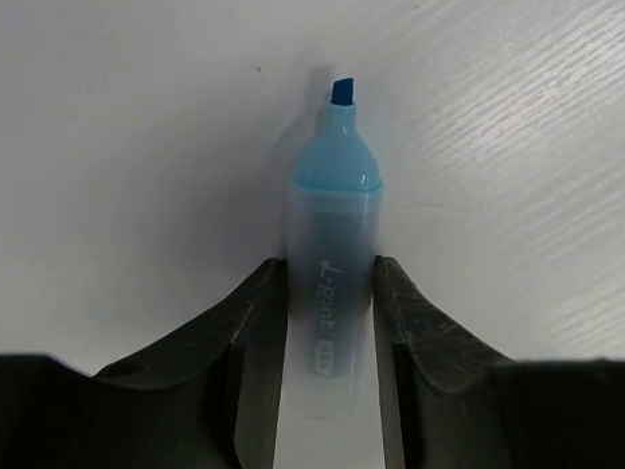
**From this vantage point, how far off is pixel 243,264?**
15.2cm

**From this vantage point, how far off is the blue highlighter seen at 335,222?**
13.5cm

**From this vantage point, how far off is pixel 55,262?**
15.2cm

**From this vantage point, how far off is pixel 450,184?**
14.1cm

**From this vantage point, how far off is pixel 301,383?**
16.3cm

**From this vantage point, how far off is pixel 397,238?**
14.9cm

